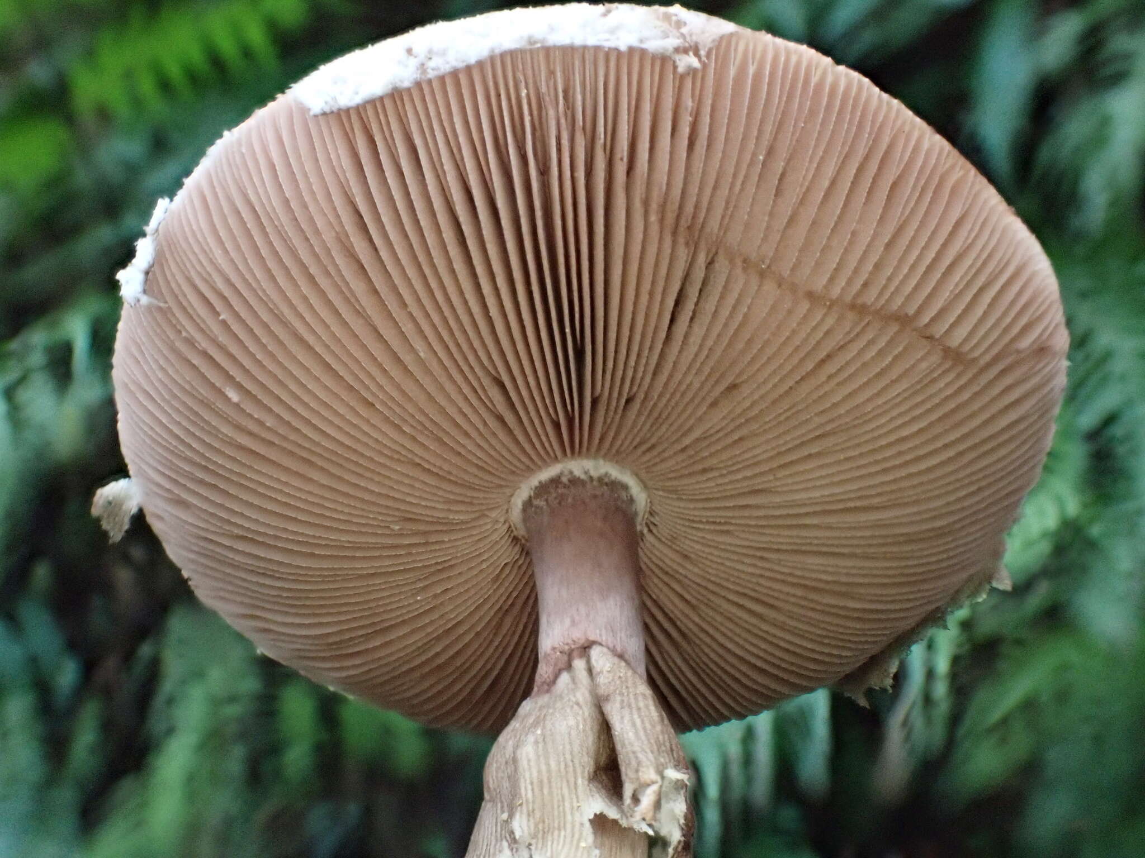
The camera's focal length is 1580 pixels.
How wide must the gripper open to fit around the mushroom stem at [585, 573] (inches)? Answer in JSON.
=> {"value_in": 0.5}
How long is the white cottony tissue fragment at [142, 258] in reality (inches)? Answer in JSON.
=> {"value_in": 0.5}
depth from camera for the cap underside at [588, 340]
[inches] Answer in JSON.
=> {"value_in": 6.8}
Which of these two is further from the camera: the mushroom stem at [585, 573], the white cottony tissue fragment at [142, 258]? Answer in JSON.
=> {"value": "mushroom stem"}
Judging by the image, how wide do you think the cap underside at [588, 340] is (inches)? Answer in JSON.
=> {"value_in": 4.1}
